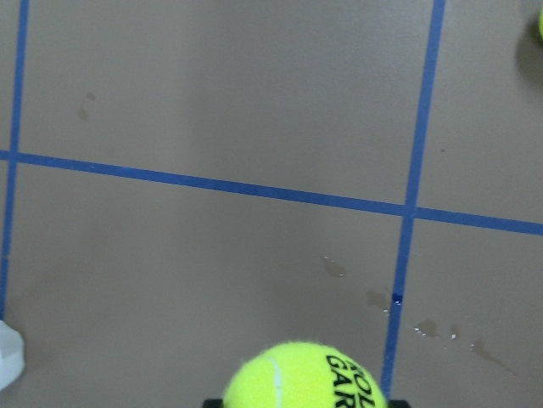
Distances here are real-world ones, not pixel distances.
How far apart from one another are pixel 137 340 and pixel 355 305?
0.215 metres

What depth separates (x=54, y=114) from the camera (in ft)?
1.293

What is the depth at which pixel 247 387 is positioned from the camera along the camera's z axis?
0.454 feet

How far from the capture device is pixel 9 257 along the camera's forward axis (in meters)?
0.406

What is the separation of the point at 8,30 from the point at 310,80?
315mm

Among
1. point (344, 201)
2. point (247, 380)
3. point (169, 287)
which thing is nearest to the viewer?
point (247, 380)

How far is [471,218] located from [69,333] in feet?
1.325

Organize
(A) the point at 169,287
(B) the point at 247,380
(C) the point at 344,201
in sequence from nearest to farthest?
(B) the point at 247,380 → (C) the point at 344,201 → (A) the point at 169,287

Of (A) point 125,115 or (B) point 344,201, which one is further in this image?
(A) point 125,115

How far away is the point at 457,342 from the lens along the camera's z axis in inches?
13.64

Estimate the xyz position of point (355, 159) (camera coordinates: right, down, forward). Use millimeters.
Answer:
(75, -39, 354)

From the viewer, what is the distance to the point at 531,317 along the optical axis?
337 millimetres

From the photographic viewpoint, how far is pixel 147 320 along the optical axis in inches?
15.21

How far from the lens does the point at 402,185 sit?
13.75 inches

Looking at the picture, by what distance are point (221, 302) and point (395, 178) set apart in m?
0.199

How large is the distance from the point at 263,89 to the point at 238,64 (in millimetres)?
34

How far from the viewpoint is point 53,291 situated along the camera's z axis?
15.74 inches

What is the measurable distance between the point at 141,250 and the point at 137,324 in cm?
7.4

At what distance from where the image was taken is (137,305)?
38.7 cm

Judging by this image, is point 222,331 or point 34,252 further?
point 34,252

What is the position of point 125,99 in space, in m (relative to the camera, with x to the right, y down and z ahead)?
(-0.143, -0.100, 0.383)

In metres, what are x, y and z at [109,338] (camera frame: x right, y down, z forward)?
(-0.163, 0.137, 0.393)
